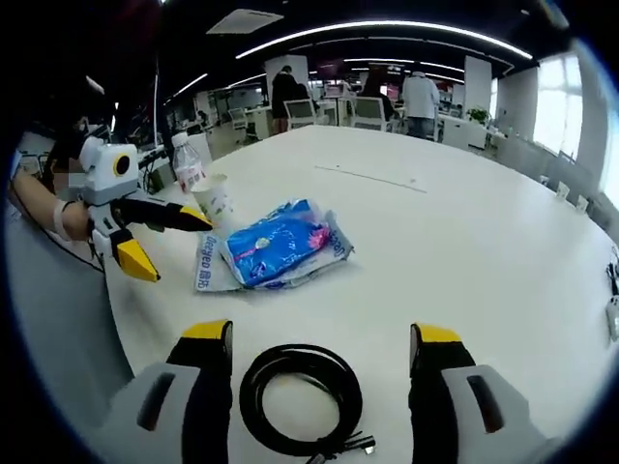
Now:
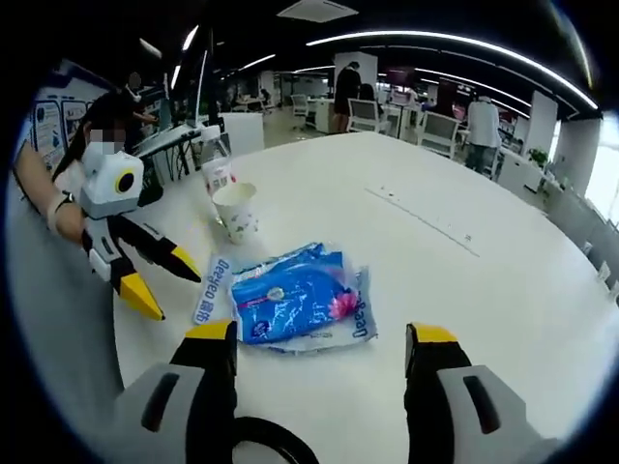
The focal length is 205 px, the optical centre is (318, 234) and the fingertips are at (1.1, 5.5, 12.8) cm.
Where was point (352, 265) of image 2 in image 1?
[319, 208]
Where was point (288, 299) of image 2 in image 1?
[274, 243]
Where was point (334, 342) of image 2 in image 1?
[320, 264]
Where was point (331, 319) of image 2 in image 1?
[313, 250]
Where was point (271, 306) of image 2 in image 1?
[261, 252]
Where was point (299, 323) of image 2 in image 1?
[287, 258]
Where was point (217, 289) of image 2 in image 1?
[211, 259]
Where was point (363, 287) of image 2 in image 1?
[331, 220]
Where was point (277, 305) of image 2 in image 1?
[266, 250]
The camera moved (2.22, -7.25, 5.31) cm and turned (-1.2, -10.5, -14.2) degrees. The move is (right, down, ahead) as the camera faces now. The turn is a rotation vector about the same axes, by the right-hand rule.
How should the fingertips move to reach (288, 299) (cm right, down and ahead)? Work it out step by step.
Same point in image 1: (274, 243)
Lens distortion: small
With the camera's turn undone = (274, 243) rotated by (1.2, 10.5, 14.2) degrees = (312, 232)
Disparity in y = 232 - 299 = -67 px
Pixels from centre = 232 - 234 = -2 px
Depth = (focal length × move down - pixels from centre × move ahead) / disparity = (205 × (-7.25) - (-2) × 5.31) / (-67) = (-1486.25 - (-10.62)) / (-67) = -1475.63 / (-67) = 22.0 cm
Right of the camera ≈ -3.4 cm
Down from the camera ≈ 7.3 cm
Offset = (right, down, depth) - fingertips = (-3.4, 7.3, 22.0) - (1.1, 5.5, 12.8) = (-4.5, 1.8, 9.2) cm
Between the fingers? no
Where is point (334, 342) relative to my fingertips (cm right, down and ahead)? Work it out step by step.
Same point in image 1: (320, 264)
Lens distortion: too large to triangulate
Depth ≈ 18.4 cm
Right of the camera ≈ 1.6 cm
Down from the camera ≈ 10.9 cm
Offset = (right, down, depth) - fingertips = (1.6, 10.9, 18.4) - (1.1, 5.5, 12.8) = (0.5, 5.4, 5.6) cm
Between the fingers? no
